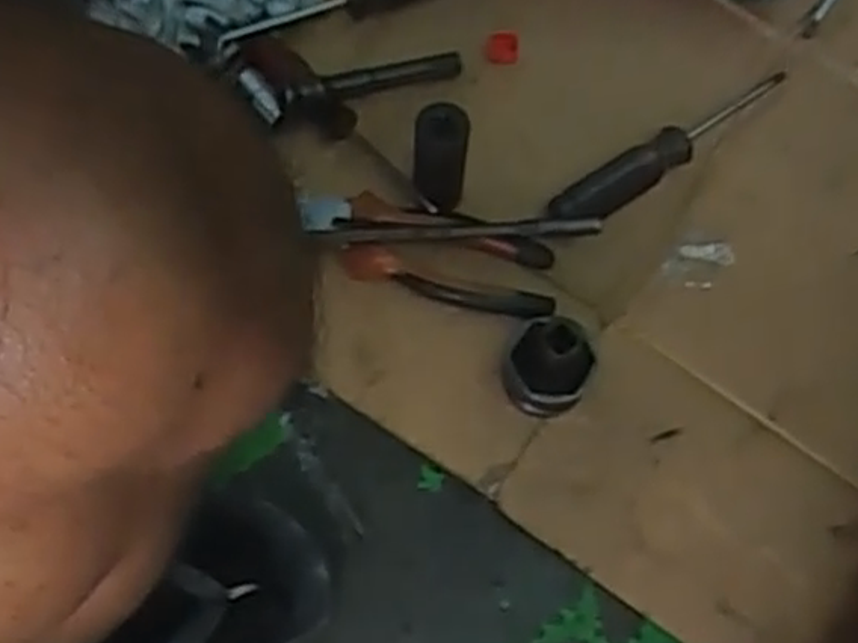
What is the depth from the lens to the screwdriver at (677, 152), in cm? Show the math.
Opposite edges: (555, 220), (785, 73)
Real size across the line of sight ~ 17.2 cm
Apparent size = sqrt((785 - 555)**2 + (220 - 73)**2) = 273 px
Focal length ~ 1030 px
Distance = focal length * real size / apparent size = 1030 * 17.2 / 273 = 64.9 cm
